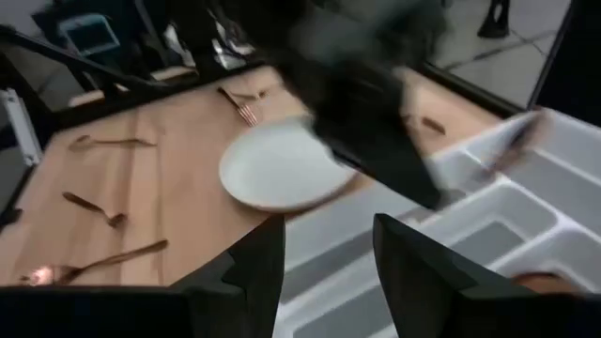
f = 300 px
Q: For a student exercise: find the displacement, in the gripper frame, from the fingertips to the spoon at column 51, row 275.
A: Left: 30.8 cm / down: 18.6 cm / forward: 19.3 cm
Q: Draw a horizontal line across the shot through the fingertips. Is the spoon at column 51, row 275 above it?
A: No
